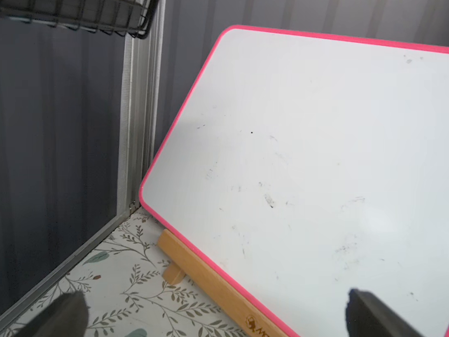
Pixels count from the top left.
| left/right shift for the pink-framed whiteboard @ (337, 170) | 12.0 centimetres right |
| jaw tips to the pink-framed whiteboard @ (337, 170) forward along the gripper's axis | 16.4 centimetres |
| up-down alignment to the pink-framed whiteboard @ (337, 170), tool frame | 4.9 centimetres down |
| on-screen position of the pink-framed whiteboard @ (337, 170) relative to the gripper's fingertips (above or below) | above |
